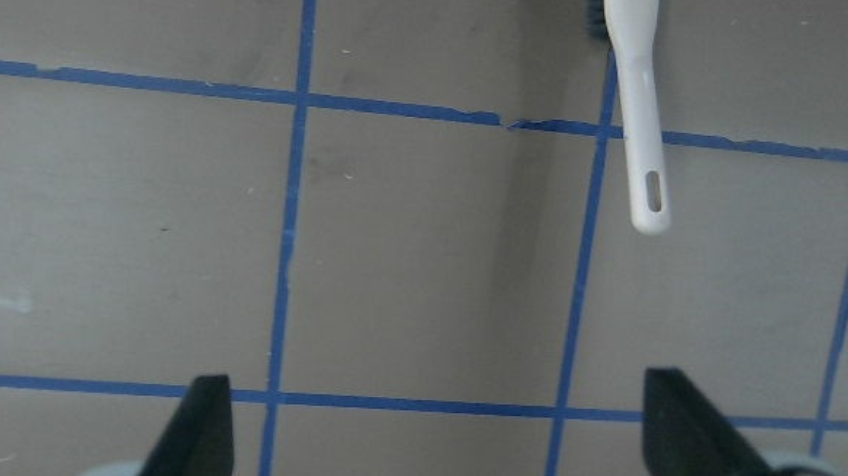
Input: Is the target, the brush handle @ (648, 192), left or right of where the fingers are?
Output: Right.
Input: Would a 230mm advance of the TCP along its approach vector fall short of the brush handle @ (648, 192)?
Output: Yes.
